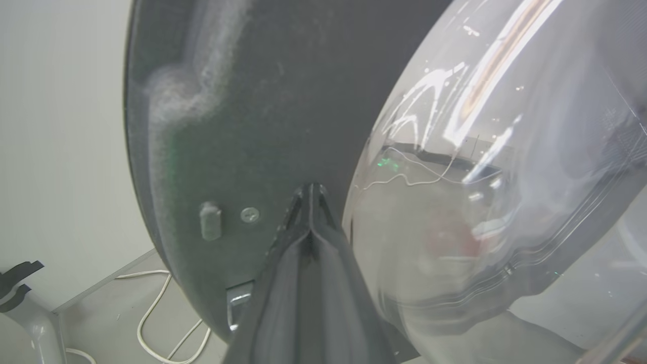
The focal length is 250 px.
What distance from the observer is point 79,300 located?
666 mm

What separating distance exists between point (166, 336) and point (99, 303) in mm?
275

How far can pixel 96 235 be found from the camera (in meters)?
0.635

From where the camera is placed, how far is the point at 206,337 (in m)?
0.573

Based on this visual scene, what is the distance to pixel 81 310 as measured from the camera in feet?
2.128

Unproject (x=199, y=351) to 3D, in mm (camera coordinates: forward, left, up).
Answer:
(549, 278, -402)

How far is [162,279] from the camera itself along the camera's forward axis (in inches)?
28.89

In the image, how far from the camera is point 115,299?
0.685 metres

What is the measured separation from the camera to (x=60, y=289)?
1.952 ft

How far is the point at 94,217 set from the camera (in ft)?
2.012

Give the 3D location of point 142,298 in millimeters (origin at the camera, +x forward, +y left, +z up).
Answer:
(682, 506, -348)

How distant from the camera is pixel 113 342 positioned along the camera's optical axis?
575 mm

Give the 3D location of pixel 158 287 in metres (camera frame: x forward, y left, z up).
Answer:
(0.712, 0.477, -0.330)
